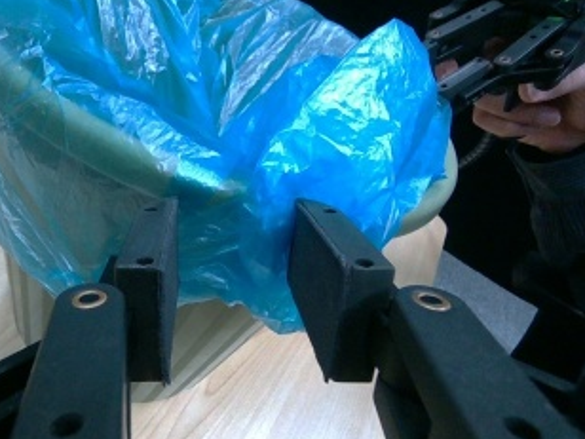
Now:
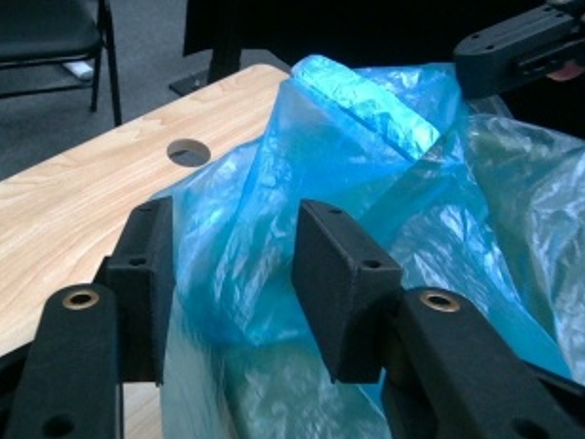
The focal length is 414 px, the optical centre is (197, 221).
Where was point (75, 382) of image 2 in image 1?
on the gripper
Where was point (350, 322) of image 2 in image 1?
on the gripper
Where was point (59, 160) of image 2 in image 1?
out of view
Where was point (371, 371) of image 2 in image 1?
on the gripper
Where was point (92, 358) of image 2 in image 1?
on the gripper
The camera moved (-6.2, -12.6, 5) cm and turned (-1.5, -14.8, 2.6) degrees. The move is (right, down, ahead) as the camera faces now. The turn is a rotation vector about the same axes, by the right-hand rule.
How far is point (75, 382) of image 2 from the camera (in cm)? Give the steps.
Match in image 1: it moves with the camera, so can't triangulate
Depth ≈ 5.2 cm
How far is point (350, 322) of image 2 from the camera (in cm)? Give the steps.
Match in image 1: it moves with the camera, so can't triangulate
Depth ≈ 7.6 cm
